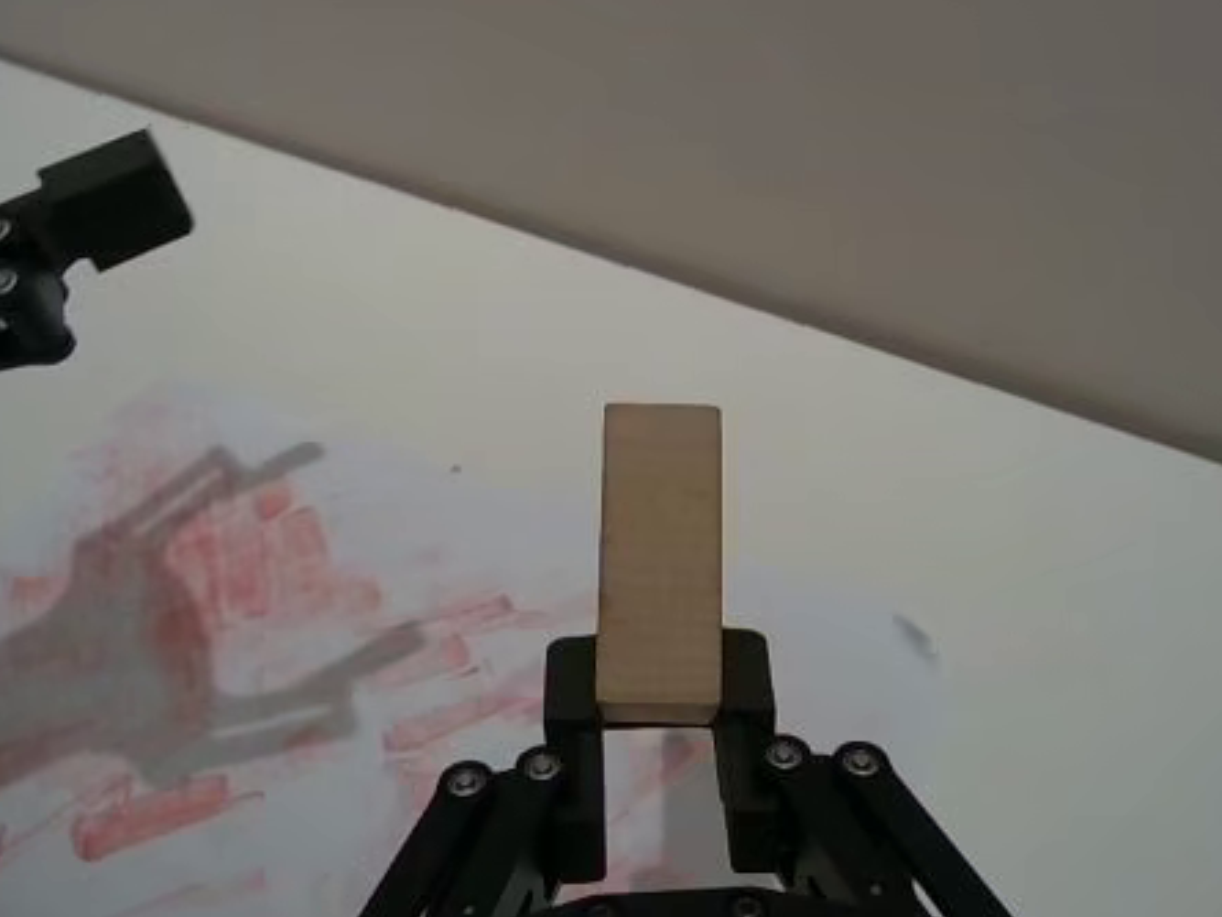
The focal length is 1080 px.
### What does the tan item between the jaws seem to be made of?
It seems to be made of wood.

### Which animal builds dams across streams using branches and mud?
A beaver

### I need the length of the item at (663, 553).
About 1.9 inches

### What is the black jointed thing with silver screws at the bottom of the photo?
A robot gripper

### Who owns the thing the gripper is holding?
I can't tell who owns it from the photo.

### What depth would a depth sensor at the camera report for the item at (663, 553)?
About 6.4 inches

### What would you say the width of the item at (663, 553) is?
About 0.7 inches

